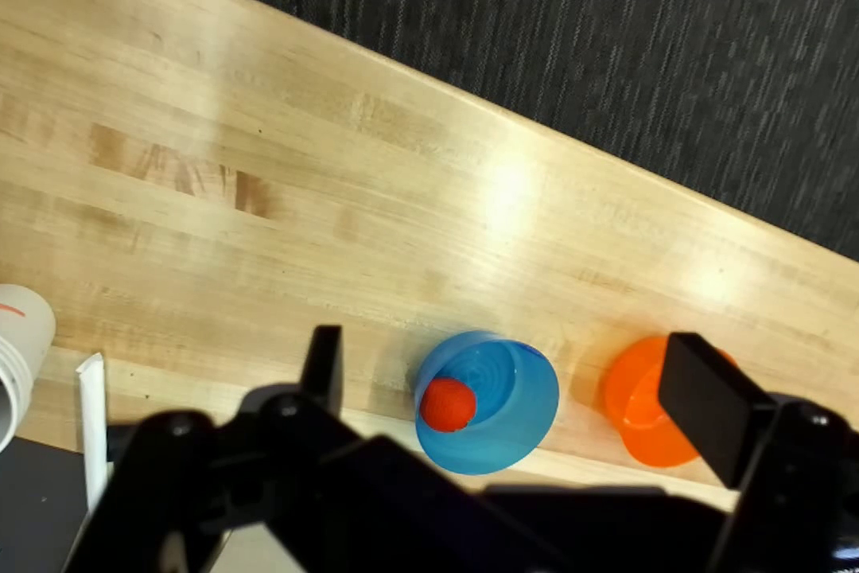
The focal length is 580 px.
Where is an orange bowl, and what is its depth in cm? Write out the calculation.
Position in the image: (639, 383)
Opposite edges: (626, 347), (659, 467)
Apparent size = sqrt((659 - 626)^2 + (467 - 347)^2) = 124 px
Real size ≈ 11.2 cm
Depth = focal length * real size / apparent size = 580 * 11.2 / 124 = 52.4 cm
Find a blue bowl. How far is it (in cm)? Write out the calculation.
Position in the image: (516, 422)
Opposite edges: (414, 403), (558, 403)
Apparent size = 558 - 414 = 144 px
Real size ≈ 11.9 cm
Depth = focal length * real size / apparent size = 580 * 11.9 / 144 = 47.9 cm
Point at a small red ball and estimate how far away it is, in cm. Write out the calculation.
Position in the image: (448, 404)
Opposite edges: (424, 395), (472, 417)
Apparent size = sqrt((472 - 424)^2 + (417 - 395)^2) = 53 px
Real size ≈ 4.1 cm
Depth = focal length * real size / apparent size = 580 * 4.1 / 53 = 44.9 cm
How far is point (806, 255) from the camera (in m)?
0.550
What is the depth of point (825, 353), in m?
0.598
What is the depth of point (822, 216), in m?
1.876
